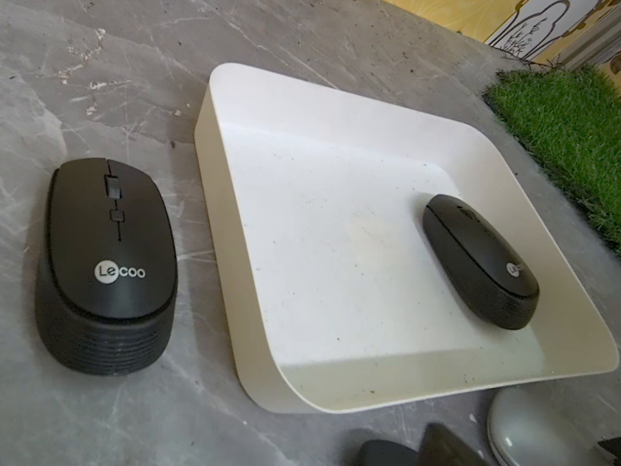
1. Give me the range from the camera to the spot at pixel (x=366, y=370).
around 10.2 inches
2. Tell me which of the spot at pixel (x=442, y=106) and the spot at pixel (x=351, y=300) sits nearer to the lens.
the spot at pixel (x=351, y=300)
3. Report the depth value at the spot at pixel (x=350, y=128).
around 13.5 inches
4. Is the spot at pixel (x=600, y=159) nearer to the point the photo was taken from than the spot at pixel (x=448, y=145)? Write 1 for yes and 0 for no.
0
5. Between the spot at pixel (x=366, y=370) and the spot at pixel (x=600, y=159), what's the distance?
around 19.5 inches
6. So how far away from us is the spot at pixel (x=205, y=173) in this picture?
around 9.6 inches
7. How far is it from the spot at pixel (x=350, y=128) over to the spot at pixel (x=442, y=106)?
around 8.1 inches
